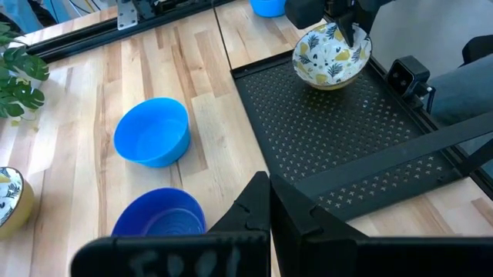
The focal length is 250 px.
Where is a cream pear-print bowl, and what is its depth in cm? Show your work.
Position in the image: (329, 62)
Edge pixels: (306, 34), (357, 72)
Size in the image = √((357 − 306)² + (72 − 34)²) = 64 px
Actual size ≈ 10.8 cm
Depth = focal length × actual size / size in the image = 250 × 10.8 / 64 = 42.2 cm
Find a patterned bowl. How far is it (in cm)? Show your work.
Position in the image: (23, 200)
Edge pixels: (17, 171), (17, 229)
Size in the image = 229 − 171 = 58 px
Actual size ≈ 8.5 cm
Depth = focal length × actual size / size in the image = 250 × 8.5 / 58 = 36.6 cm
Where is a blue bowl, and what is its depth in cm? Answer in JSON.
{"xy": [151, 139], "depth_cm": 42.3}
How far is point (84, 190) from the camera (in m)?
0.395
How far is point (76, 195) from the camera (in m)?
0.392
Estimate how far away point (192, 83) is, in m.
0.487
